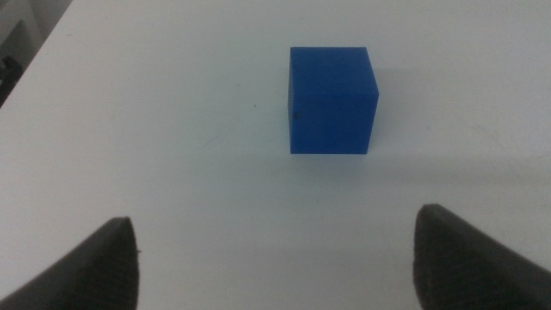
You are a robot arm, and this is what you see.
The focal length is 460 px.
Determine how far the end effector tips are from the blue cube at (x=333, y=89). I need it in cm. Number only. 15.0
